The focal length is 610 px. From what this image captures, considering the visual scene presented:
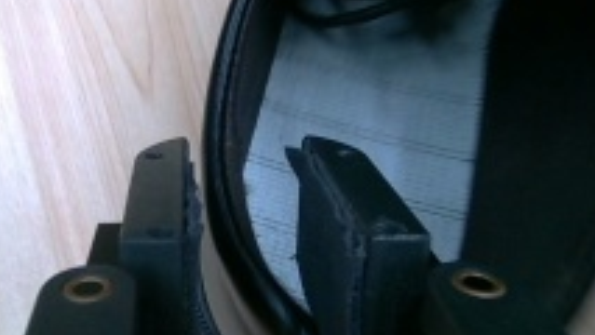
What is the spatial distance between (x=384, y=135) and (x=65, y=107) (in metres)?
0.10

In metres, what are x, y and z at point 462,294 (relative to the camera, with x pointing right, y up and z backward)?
(0.018, -0.014, -0.072)

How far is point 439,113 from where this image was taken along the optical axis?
19.5cm

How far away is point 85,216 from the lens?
18.5 cm

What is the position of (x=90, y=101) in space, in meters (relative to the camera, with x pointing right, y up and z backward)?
(-0.068, 0.022, -0.192)

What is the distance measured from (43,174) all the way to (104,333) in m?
0.14

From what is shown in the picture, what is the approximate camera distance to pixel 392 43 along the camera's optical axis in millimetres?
194

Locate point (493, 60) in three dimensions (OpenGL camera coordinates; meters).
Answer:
(0.058, 0.033, -0.196)

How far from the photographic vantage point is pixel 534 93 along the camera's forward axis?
0.20 m

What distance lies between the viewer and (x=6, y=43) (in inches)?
7.58

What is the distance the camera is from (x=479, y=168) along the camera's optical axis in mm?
195

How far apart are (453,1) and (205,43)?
3.08 inches

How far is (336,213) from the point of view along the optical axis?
0.09 metres

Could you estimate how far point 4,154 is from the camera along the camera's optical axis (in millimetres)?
186

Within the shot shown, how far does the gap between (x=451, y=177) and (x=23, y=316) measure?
137mm

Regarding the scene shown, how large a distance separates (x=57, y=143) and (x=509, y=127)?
0.464 feet

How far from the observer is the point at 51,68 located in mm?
192
